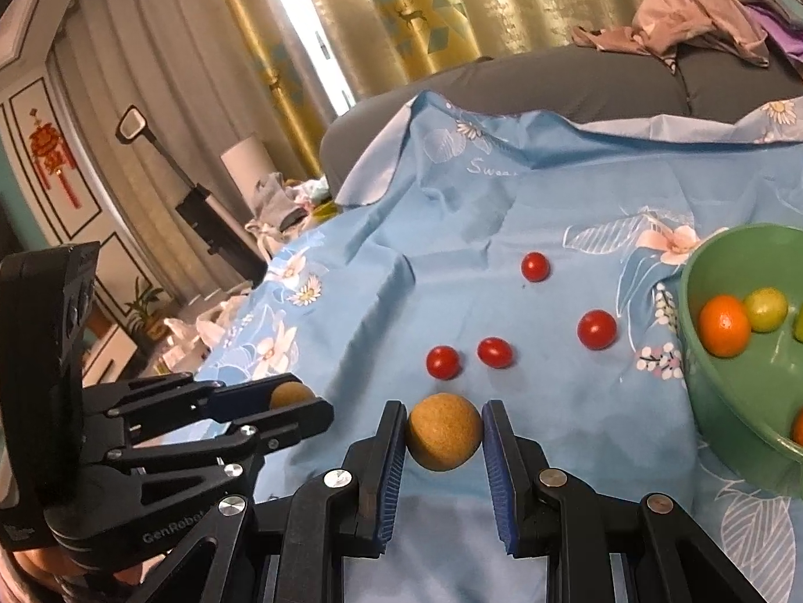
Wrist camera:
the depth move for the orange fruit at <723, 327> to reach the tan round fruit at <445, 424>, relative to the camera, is closer
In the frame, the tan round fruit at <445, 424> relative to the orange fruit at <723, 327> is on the left.
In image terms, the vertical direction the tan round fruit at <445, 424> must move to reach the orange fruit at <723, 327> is up.
